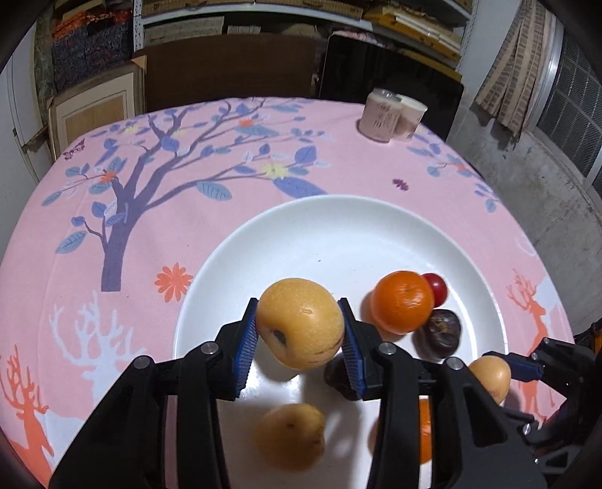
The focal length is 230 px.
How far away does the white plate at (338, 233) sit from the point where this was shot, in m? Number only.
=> 0.199
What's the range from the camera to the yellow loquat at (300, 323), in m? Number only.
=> 0.087
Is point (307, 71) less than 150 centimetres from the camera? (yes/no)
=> yes
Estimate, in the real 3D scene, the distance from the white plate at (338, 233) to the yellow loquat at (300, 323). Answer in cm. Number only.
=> 12.5
